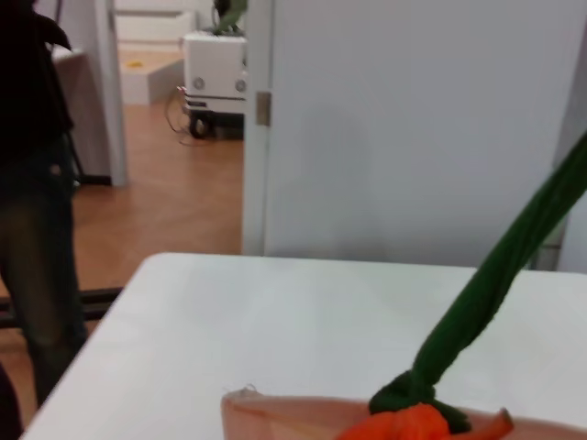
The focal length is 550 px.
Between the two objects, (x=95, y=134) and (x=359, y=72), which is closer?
(x=359, y=72)

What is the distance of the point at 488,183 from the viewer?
0.780 meters

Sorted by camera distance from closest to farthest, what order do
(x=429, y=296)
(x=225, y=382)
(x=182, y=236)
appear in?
(x=225, y=382) → (x=429, y=296) → (x=182, y=236)

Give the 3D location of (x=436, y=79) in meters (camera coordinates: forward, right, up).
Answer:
(0.726, 0.177, 0.185)

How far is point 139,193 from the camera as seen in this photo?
274.9 cm

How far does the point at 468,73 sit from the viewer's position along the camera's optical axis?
2.372 feet

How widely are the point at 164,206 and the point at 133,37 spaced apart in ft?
5.706

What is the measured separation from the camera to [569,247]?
2.659 ft

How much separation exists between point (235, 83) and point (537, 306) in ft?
9.909

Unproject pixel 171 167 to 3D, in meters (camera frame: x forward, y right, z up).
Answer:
(3.167, -0.727, 0.308)

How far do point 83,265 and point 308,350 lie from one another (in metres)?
1.684

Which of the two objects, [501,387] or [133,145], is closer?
[501,387]

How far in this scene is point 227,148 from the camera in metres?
3.567

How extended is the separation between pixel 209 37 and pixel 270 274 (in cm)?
295.5

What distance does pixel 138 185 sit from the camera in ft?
9.382

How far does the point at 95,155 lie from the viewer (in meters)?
2.622

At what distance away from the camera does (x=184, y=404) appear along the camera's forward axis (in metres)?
0.493
